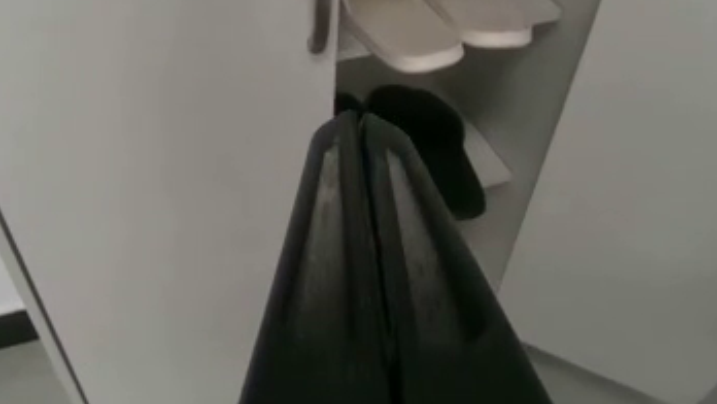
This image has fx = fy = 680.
From where the camera sits, does pixel (209, 293) lie nearer than pixel (13, 213)?
no

I need to know which is nearer the camera, pixel (594, 215) or pixel (196, 40).
Pixel (196, 40) sits closer.

i need the depth for pixel (66, 196)
50.0 centimetres, roughly.

For pixel (200, 56) and pixel (709, 42), which is farther from the camera?
My answer is pixel (709, 42).

